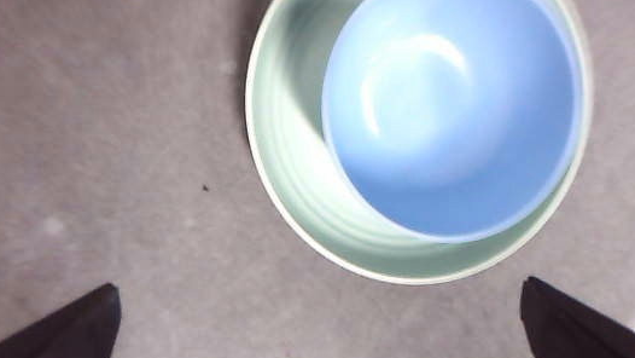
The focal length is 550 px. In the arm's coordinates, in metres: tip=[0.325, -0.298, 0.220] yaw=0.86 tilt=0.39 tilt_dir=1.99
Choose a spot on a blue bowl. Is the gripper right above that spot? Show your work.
Blue bowl: at (452, 93)
Spot straight below the gripper: (267, 213)
Gap right in the picture ≈ 0.112 m
Gap up in the picture ≈ 0.070 m
Picture right, in the arm's axes = (cos(yaw), sin(yaw)) = (cos(0.86), sin(0.86)) = (0.652, 0.758)
Picture up, in the arm's axes = (-sin(yaw), cos(yaw)) = (-0.758, 0.652)
Move = gap right * picture right + gap up * picture up = 0.112 * (0.652, 0.758) + 0.070 * (-0.758, 0.652) = (0.020, 0.131) m
New position = tip + move = (0.325, -0.298) + (0.020, 0.131) = (0.345, -0.167) m
Distance to move = sqrt(0.020^2 + 0.131^2) = 0.133 m
Lined up (within 0.02 m)? 0.133 >= 0.02, so no
